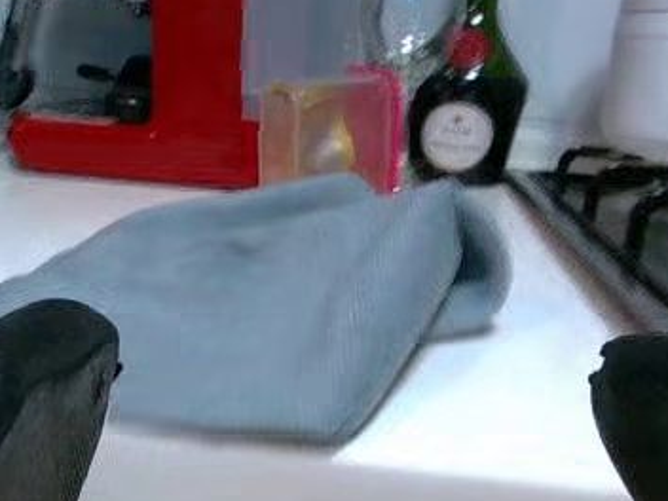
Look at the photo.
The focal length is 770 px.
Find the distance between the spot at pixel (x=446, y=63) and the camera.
62.0 centimeters or so.
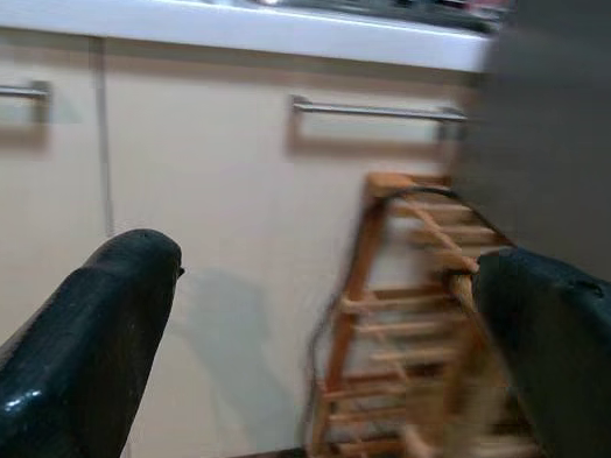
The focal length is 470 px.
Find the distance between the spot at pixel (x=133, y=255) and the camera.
8.4 centimeters or so.
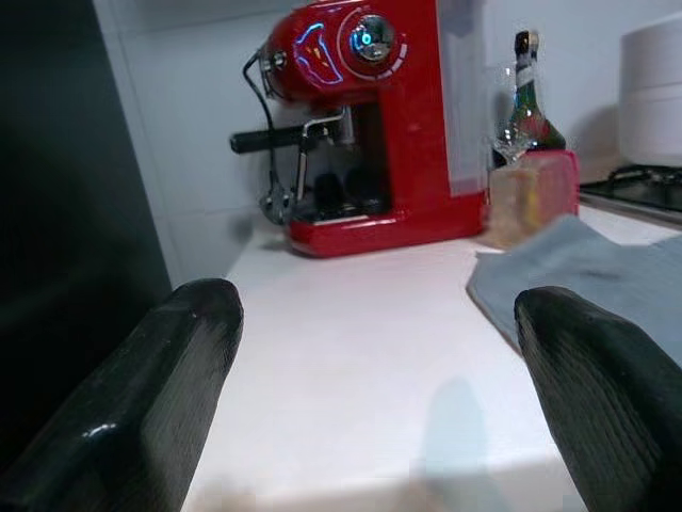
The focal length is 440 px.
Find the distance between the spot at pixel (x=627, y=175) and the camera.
60.9 centimeters or so.
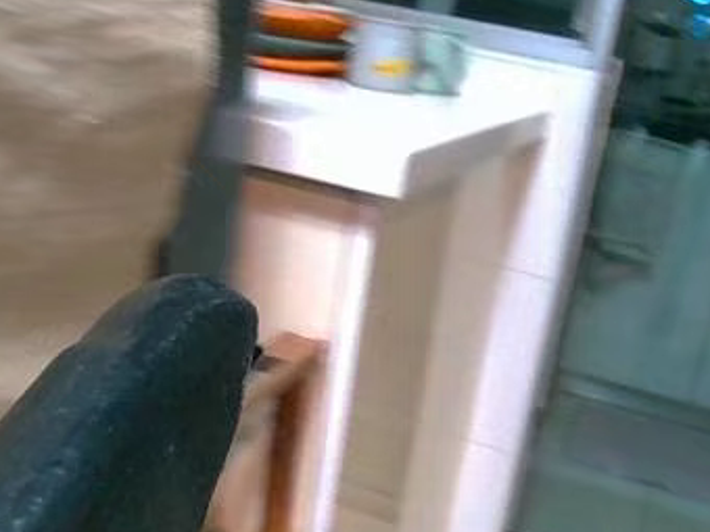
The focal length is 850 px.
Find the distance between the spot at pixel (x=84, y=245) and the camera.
38.0 centimeters or so.
